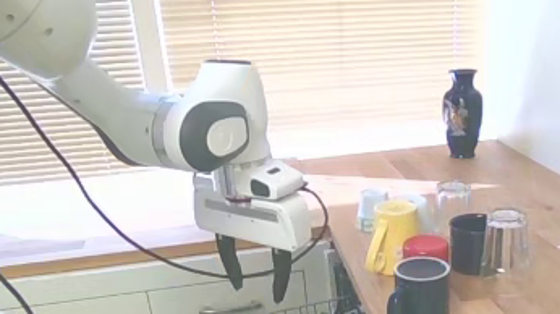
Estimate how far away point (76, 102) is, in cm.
73.6
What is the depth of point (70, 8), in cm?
57.2
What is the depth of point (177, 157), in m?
0.768
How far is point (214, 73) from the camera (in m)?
0.800
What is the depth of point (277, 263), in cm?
91.9
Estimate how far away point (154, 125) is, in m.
0.766
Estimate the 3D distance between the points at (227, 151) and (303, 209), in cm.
14.3
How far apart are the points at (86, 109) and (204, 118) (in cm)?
14.0
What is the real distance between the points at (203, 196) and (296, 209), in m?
0.166
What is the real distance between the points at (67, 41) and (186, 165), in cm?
22.0
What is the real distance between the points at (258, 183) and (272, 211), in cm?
4.8
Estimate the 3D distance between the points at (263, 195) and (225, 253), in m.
0.164
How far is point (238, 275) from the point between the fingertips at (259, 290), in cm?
4.4
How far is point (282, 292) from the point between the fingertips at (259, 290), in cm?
5.0
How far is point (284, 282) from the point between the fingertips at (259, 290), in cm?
5.8
